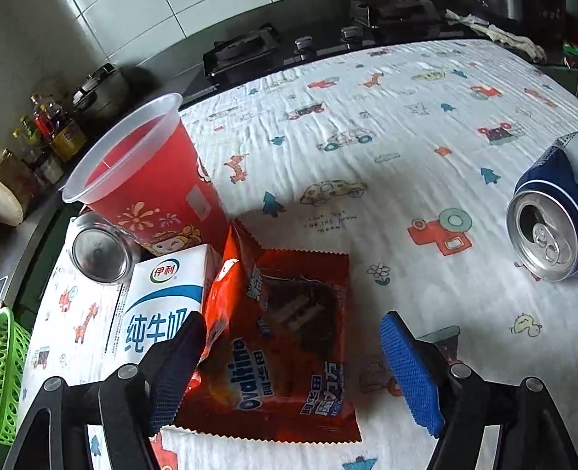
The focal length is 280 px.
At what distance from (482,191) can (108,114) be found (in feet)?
3.463

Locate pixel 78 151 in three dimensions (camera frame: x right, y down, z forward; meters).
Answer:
(-0.711, -0.288, 0.735)

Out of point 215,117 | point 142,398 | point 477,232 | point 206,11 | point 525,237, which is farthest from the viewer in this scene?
point 206,11

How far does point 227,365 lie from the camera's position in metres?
0.107

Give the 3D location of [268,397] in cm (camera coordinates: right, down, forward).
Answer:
(-0.9, 6.8, 10.4)

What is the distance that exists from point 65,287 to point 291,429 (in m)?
0.334

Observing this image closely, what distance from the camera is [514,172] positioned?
167mm

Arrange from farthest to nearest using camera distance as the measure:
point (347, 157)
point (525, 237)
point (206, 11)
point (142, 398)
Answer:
point (206, 11) → point (347, 157) → point (525, 237) → point (142, 398)

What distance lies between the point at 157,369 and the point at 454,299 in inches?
5.75

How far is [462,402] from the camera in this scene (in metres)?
0.055

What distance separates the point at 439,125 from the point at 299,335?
22.5 centimetres

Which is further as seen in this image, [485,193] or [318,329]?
[485,193]

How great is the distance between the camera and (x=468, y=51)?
322mm

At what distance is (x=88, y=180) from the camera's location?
0.492 ft

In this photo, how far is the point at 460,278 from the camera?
0.460ft

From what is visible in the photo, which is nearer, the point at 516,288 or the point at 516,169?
the point at 516,288

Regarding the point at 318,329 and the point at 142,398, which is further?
the point at 318,329

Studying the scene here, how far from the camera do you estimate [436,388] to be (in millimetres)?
63

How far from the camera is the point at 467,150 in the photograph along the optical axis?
196 millimetres

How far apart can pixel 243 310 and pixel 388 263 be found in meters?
0.093

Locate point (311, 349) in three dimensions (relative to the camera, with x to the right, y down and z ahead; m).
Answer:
(0.010, 0.052, 0.122)

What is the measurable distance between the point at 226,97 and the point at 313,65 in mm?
159

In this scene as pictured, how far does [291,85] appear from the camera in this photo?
0.383 m
